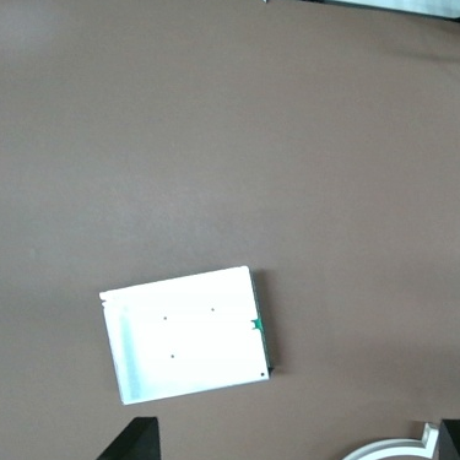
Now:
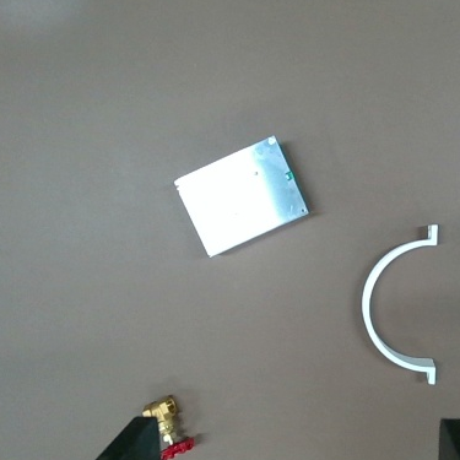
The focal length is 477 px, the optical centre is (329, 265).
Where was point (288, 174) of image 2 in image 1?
[255, 321]
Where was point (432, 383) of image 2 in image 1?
out of view
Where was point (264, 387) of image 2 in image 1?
out of view
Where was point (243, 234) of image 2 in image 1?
[175, 386]
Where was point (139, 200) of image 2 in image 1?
[57, 297]
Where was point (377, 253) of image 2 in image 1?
[351, 442]
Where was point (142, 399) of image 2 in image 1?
out of view
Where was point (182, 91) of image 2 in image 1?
[148, 172]
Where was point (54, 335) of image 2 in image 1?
out of view
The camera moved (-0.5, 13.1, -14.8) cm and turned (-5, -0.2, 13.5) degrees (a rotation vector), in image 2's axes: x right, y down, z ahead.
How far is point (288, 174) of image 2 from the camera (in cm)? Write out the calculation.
In image 1: (255, 321)
Lens distortion: small
Without the rotation = (255, 321) rotated by (5, 0.2, -13.5) degrees = (267, 295)
Shift in y = 295 - 174 = 121 px
Pixels from centre = 295 - 265 = 30 px
Depth = (focal length · move down - pixels from centre · move ahead) / shift = (477 · 13.1 - 30 · (-14.8)) / 121 = (6248.7 - (-444)) / 121 = 6692.7 / 121 = 55.3 cm
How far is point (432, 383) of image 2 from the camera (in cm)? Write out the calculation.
In image 1: out of view, so can't triangulate
Depth ≈ 59.9 cm
